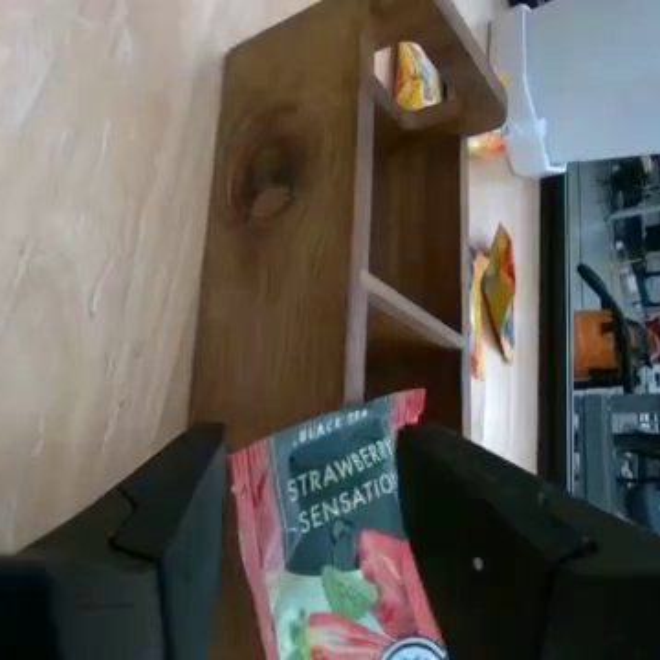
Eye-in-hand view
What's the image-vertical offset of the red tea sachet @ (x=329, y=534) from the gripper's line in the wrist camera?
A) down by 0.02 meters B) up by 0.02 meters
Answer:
A
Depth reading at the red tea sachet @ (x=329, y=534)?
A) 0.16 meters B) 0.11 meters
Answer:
B
